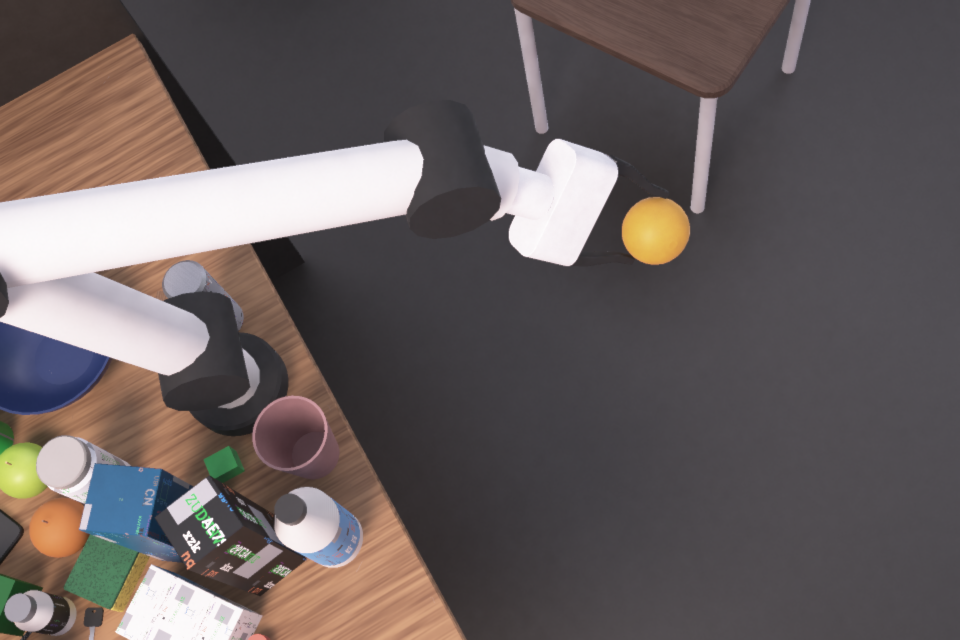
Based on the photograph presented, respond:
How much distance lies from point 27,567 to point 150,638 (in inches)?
8.70

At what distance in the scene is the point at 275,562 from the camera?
1182 mm

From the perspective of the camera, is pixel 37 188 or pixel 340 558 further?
pixel 37 188

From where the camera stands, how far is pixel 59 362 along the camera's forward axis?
54.08 inches

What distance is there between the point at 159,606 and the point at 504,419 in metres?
1.031

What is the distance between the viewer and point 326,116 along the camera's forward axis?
2433mm

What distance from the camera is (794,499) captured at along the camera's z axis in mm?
1996

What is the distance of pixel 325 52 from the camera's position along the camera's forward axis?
2.495m

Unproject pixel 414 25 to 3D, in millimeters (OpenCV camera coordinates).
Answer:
(-150, -673, 2488)

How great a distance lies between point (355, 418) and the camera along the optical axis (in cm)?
216.9

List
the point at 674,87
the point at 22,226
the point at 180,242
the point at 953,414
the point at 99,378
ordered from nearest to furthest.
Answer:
the point at 22,226 → the point at 180,242 → the point at 99,378 → the point at 953,414 → the point at 674,87

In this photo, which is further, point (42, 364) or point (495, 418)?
point (495, 418)

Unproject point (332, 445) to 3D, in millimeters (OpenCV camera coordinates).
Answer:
(-167, 142, 1230)

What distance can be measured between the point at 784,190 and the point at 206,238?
1532 mm

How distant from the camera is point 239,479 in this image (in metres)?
1.290

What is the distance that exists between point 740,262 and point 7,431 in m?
1.406

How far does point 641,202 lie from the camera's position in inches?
48.49
